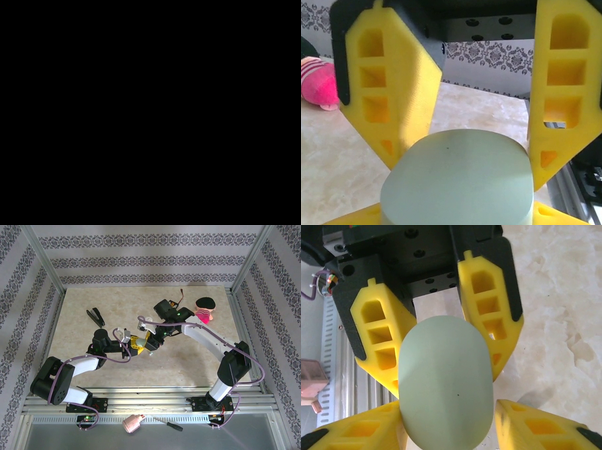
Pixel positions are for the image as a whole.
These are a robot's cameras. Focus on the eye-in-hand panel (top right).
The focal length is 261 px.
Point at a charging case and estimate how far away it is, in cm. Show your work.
Pixel: (458, 190)
Opposite edges: (380, 202), (532, 202)
Apparent size = 532 - 380 = 152 px
True size ≈ 3.8 cm
Distance = focal length · true size / apparent size = 261 · 3.8 / 152 = 6.5 cm
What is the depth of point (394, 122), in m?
0.095
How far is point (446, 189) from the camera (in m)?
0.067
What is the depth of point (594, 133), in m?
0.078
